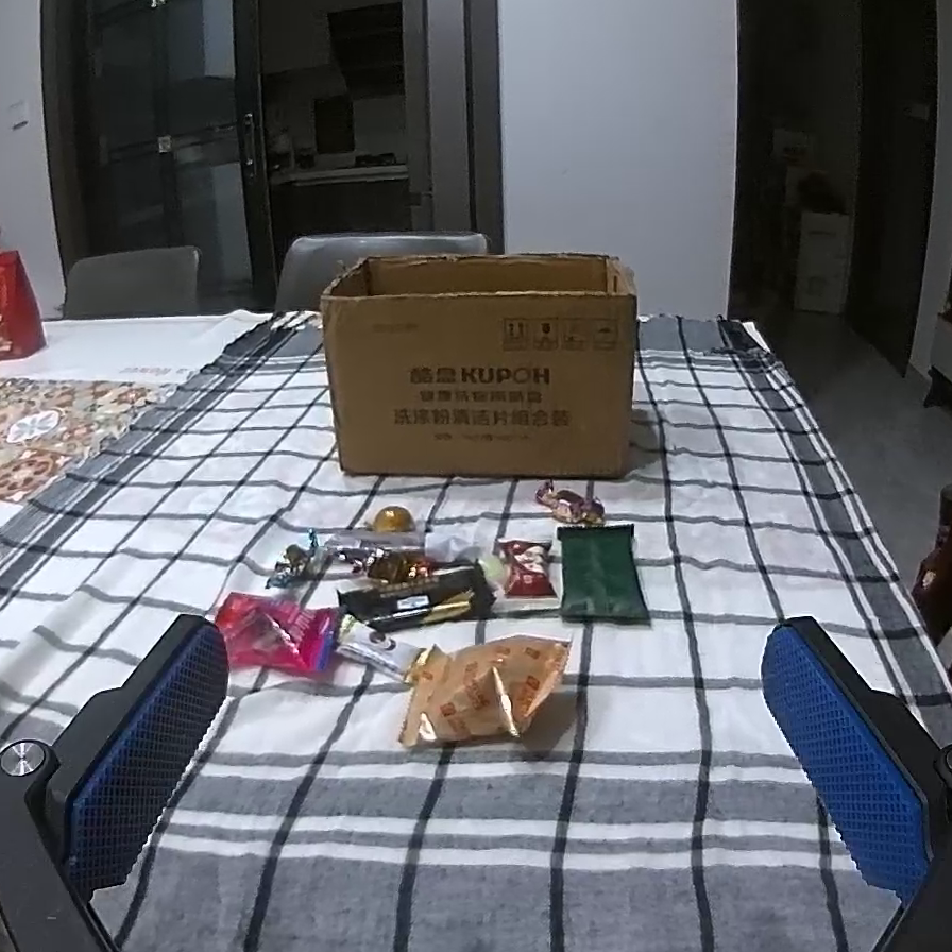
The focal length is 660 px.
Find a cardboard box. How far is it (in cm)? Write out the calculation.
Location: (488, 361)
Edge pixels: (327, 366), (633, 366)
Size in pixels = 633 - 327 = 306 px
Real size ≈ 22.7 cm
Depth = focal length · real size / size in pixels = 660 · 22.7 / 306 = 49.0 cm
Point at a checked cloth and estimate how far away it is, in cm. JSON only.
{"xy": [635, 889], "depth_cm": 21.5}
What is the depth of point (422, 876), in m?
0.23
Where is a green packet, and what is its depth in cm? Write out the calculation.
Location: (600, 577)
Edge pixels: (562, 576), (636, 573)
Size in pixels = √((636 - 562)² + (576 - 573)²) = 74 px
Real size ≈ 4.7 cm
Depth = focal length · real size / size in pixels = 660 · 4.7 / 74 = 41.9 cm
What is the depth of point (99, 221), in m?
1.93
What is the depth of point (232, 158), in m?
1.78
